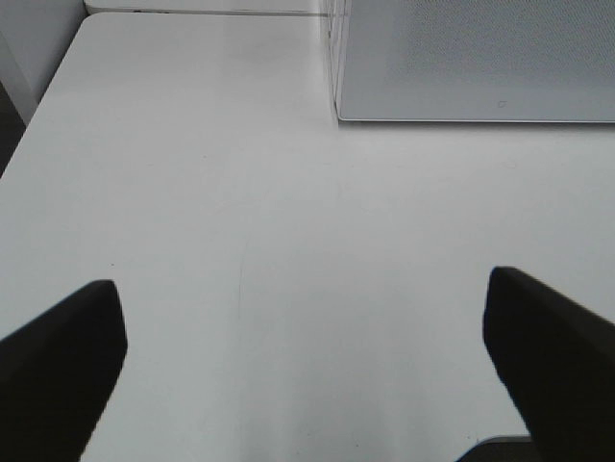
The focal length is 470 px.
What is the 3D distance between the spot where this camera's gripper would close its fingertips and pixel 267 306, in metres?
0.263

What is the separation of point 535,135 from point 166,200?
396 millimetres

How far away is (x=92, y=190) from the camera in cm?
46.2

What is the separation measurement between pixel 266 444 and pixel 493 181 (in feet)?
1.061

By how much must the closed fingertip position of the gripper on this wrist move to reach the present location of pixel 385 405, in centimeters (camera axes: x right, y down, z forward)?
(5.5, 10.3, 20.9)

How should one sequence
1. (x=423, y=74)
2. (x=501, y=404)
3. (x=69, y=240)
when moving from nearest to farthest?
(x=501, y=404), (x=69, y=240), (x=423, y=74)

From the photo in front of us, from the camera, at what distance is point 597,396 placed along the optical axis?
0.274 ft

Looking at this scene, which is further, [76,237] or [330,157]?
[330,157]

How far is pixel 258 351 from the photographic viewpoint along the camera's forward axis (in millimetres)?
353

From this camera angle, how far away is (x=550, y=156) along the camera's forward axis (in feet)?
1.638

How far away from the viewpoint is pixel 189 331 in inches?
14.31

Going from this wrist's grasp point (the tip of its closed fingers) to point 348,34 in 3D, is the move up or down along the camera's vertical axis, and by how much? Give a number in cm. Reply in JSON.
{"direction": "up", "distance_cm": 19.6}

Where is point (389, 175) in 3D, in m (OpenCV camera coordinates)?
(0.085, -0.035, 0.479)

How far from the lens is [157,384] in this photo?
1.103 ft

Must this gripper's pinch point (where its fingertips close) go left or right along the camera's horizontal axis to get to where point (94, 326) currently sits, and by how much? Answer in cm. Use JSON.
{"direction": "left", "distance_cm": 4.6}

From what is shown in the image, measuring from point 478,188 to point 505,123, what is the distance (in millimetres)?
114

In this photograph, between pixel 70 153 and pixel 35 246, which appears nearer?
pixel 35 246

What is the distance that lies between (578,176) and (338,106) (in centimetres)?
25.2

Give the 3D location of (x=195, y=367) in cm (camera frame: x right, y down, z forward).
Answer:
(-8.0, 11.4, 34.5)

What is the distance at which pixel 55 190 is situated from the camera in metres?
0.461

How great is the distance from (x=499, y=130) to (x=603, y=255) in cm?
17.4

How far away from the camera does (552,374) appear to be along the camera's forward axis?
0.097m

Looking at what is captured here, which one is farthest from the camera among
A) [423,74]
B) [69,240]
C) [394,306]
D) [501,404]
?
[423,74]

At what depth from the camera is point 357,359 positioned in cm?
35.1

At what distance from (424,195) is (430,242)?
0.056 meters

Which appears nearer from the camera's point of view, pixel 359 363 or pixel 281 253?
pixel 359 363

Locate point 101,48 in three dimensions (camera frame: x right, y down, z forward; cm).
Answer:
(-27.0, -21.3, 63.2)
